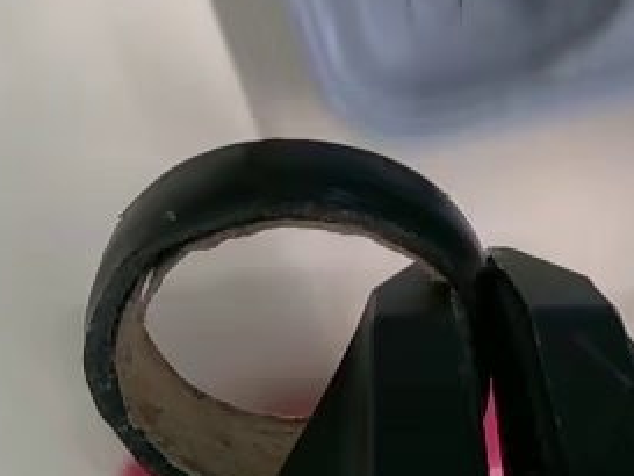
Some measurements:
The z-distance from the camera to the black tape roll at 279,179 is 0.079m.
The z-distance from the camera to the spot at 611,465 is 0.064m.
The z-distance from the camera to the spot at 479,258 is 0.089m.
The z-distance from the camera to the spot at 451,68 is 0.121m.
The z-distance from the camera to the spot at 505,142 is 0.132m.
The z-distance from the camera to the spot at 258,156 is 0.081m.
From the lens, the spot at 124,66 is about 0.140m away.
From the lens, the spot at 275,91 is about 0.134m away.
